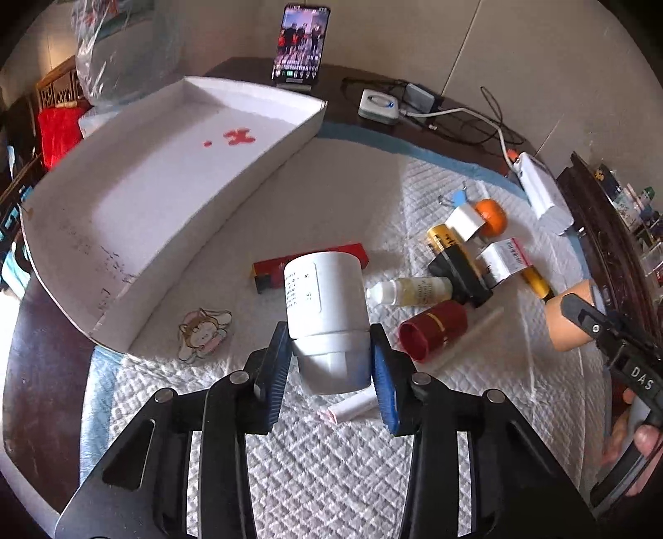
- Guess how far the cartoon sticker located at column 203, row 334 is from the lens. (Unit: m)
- Estimated at 0.132 m.
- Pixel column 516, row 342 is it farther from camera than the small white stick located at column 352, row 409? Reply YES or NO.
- YES
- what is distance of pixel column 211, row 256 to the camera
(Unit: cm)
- 17.2 cm.
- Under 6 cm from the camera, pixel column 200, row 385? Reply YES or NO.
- NO
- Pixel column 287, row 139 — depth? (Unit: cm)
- I'd say 20.2 cm.
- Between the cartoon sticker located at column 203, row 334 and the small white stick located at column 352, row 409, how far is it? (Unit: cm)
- About 9.5 cm, straight-line.
